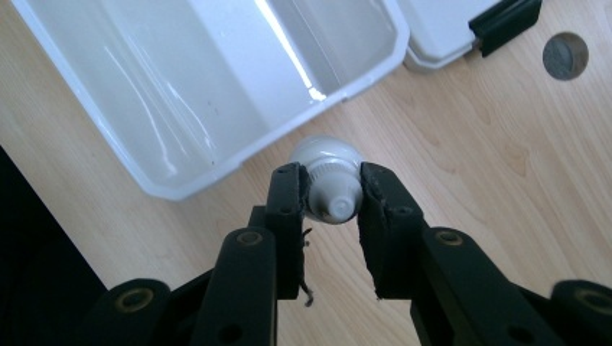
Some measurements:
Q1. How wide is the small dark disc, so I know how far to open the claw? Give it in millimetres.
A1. 48mm

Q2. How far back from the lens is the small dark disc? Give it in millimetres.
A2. 319mm

